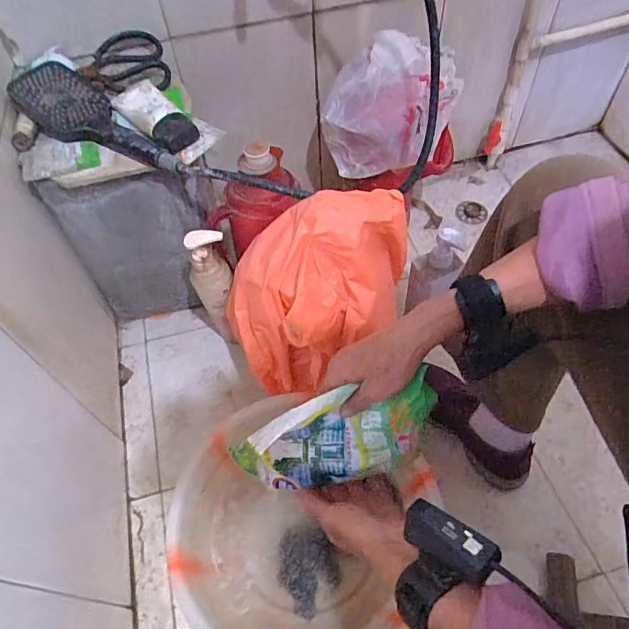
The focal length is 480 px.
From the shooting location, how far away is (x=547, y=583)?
2.120 ft

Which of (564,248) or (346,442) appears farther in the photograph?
(346,442)

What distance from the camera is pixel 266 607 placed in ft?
2.107

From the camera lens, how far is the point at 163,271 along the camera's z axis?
2.733 ft

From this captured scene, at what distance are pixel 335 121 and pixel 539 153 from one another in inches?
24.33

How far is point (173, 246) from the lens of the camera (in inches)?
31.37

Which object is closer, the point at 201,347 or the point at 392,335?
the point at 392,335

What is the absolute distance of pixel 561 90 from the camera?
1.023 metres

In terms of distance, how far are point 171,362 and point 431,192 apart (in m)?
0.661

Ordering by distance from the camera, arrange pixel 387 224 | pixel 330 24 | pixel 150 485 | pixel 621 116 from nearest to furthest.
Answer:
pixel 387 224, pixel 150 485, pixel 330 24, pixel 621 116

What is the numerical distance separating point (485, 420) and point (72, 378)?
580 millimetres

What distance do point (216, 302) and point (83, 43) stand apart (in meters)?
0.471

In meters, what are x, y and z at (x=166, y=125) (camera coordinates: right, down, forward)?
(-0.205, -0.261, 0.665)

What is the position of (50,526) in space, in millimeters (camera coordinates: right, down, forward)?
(-282, 226, 514)

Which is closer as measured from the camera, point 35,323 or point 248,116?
point 35,323

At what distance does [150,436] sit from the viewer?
0.788 metres

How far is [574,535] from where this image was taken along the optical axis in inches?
26.83

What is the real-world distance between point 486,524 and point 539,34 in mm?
901

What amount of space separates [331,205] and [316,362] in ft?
0.723

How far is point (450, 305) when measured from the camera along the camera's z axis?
414 mm

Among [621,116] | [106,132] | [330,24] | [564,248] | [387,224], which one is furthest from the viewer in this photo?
[621,116]

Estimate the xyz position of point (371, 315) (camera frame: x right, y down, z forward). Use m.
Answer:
(0.072, 0.001, 0.605)

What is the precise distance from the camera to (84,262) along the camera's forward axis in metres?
0.782
